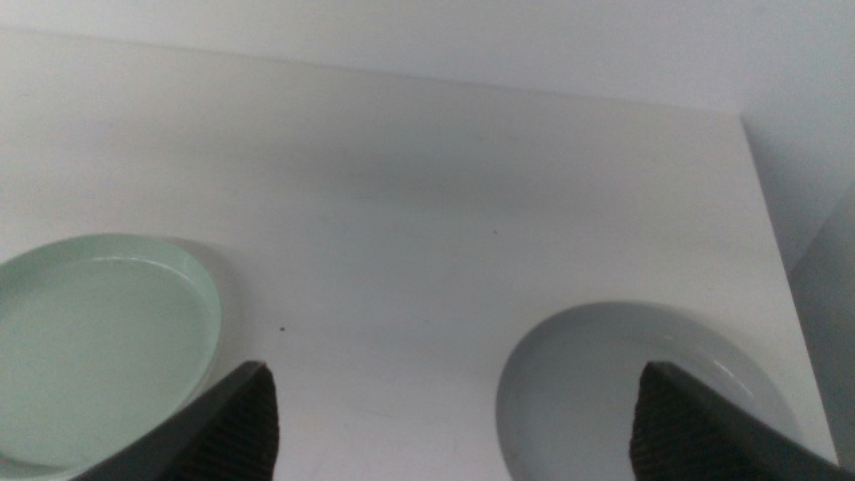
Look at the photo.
[request] Should you shift left or right to be lined up with the pale mint green bowl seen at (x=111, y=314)?
[reply] Hmm, left.
[request] Along the gripper's axis, how far is the pale mint green bowl ahead of the jaws? A rough figure will do.
[reply] Close to 11 inches.
